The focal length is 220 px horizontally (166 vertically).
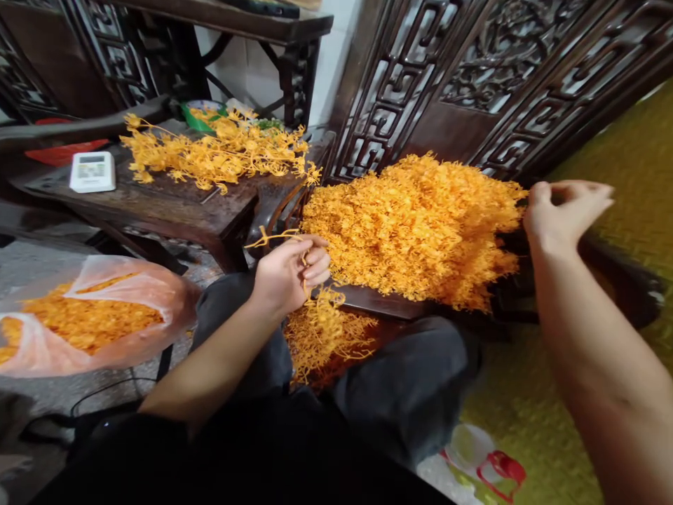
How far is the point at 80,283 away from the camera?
450 millimetres

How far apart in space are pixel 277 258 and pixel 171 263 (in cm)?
70.9

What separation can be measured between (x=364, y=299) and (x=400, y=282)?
0.103 m

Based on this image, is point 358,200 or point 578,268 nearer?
point 578,268

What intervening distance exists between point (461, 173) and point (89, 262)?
0.871 meters

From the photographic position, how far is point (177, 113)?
489mm

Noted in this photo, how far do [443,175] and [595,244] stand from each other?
1.067 feet

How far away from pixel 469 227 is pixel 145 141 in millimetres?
642

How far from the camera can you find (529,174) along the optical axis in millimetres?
632

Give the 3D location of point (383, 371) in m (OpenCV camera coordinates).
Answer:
(0.087, 0.297, 0.425)

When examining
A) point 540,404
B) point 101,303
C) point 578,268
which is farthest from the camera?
point 540,404

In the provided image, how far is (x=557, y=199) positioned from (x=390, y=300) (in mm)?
366

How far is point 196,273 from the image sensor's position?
791mm

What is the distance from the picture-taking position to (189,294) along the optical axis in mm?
582

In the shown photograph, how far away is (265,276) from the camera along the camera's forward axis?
226mm

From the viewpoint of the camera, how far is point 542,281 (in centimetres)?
33.4

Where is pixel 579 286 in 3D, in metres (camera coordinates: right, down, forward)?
(0.302, 0.057, 0.305)

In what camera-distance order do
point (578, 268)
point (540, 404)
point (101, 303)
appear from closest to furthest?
1. point (578, 268)
2. point (101, 303)
3. point (540, 404)

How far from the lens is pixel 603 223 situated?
508 millimetres

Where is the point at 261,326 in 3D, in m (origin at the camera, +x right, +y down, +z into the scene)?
(-0.086, 0.111, 0.243)

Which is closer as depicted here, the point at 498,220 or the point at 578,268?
the point at 578,268

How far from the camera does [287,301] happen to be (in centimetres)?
24.4
